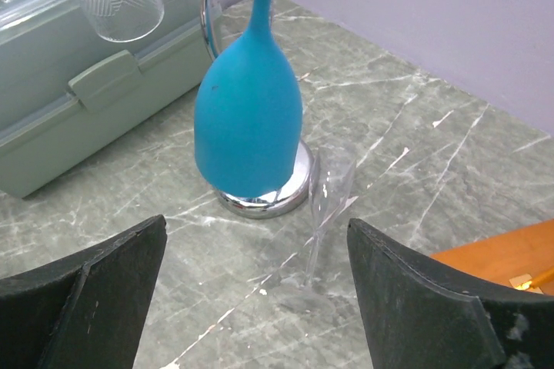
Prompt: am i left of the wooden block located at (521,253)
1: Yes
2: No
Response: 1

